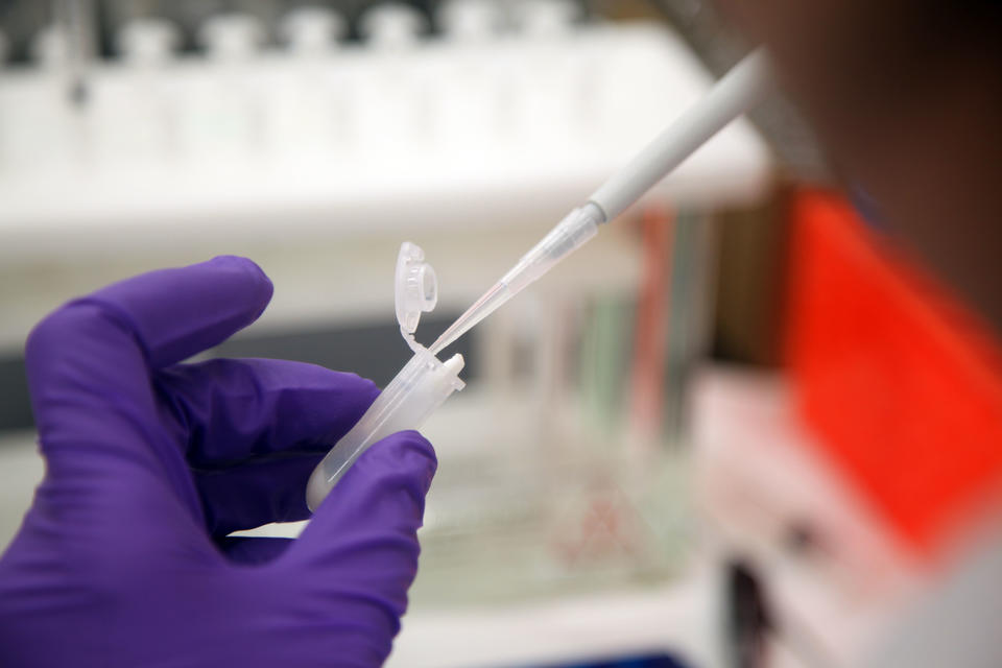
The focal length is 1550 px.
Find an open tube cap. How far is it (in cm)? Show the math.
Position in the image: (413, 287)
Opposite edges: (412, 333), (414, 244)
Span in the image = sqrt((414 - 412)**2 + (333 - 244)**2) = 89 px
Real span ~ 1.8 cm
Distance from the camera = focal length * real span / span in the image = 1550 * 1.8 / 89 = 31.3 cm
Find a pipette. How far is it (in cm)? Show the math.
Position in the image: (625, 187)
Opposite edges: (431, 353), (766, 65)
Span in the image = sqrt((766 - 431)**2 + (353 - 65)**2) = 442 px
Real span ~ 8.3 cm
Distance from the camera = focal length * real span / span in the image = 1550 * 8.3 / 442 = 29.1 cm
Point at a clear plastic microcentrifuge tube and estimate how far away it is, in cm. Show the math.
Position in the image: (406, 383)
Opposite edges: (314, 508), (433, 270)
Span in the image = sqrt((433 - 314)**2 + (508 - 270)**2) = 266 px
Real span ~ 5.3 cm
Distance from the camera = focal length * real span / span in the image = 1550 * 5.3 / 266 = 30.9 cm
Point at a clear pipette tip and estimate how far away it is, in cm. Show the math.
Position in the image: (528, 269)
Opposite edges: (432, 351), (599, 209)
Span in the image = sqrt((599 - 432)**2 + (351 - 209)**2) = 219 px
Real span ~ 4.2 cm
Distance from the camera = focal length * real span / span in the image = 1550 * 4.2 / 219 = 29.7 cm
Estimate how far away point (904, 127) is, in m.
0.180
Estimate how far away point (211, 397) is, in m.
0.307
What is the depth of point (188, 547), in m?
0.272
